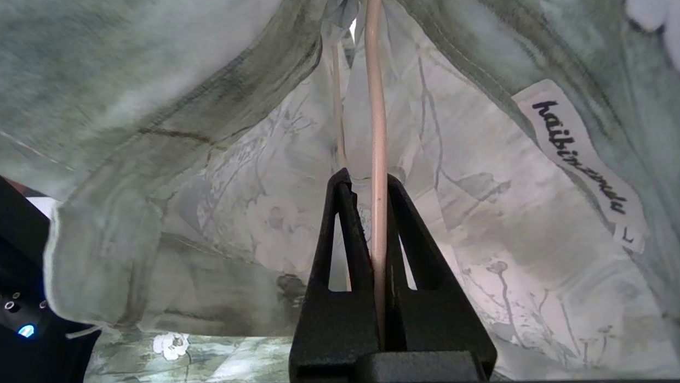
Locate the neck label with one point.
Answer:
(581,161)

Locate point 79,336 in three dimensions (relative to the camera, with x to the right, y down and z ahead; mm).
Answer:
(-288, 160, 383)

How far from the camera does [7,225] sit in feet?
1.03

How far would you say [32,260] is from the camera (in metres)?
0.34

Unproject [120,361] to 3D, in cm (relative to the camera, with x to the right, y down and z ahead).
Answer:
(-22.2, 17.1, 35.0)

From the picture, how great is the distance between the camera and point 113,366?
35.0 cm

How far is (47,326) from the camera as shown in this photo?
0.36 meters

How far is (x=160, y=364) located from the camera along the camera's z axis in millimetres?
332

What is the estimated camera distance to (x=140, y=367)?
13.23 inches

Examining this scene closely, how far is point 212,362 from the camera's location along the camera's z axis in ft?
1.04

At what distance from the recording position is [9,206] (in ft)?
1.04
